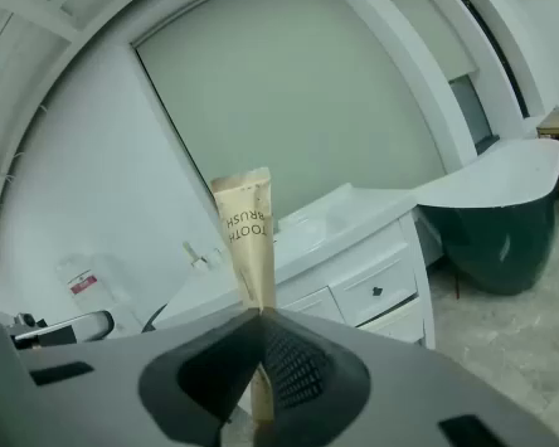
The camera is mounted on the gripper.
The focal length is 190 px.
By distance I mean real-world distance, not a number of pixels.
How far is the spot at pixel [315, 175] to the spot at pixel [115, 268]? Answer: I'd say 153.7 cm.
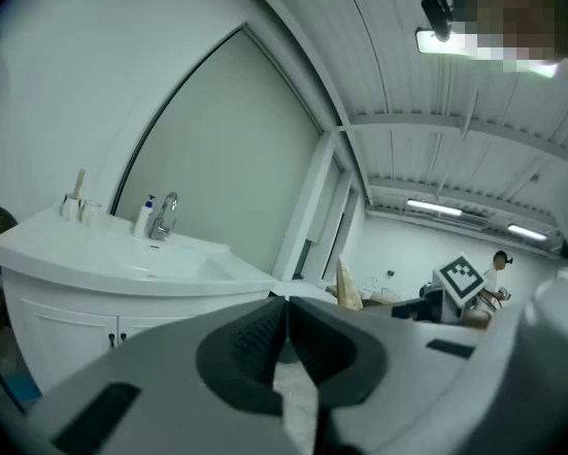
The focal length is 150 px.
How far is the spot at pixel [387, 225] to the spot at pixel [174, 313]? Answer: I'd say 490.5 cm.
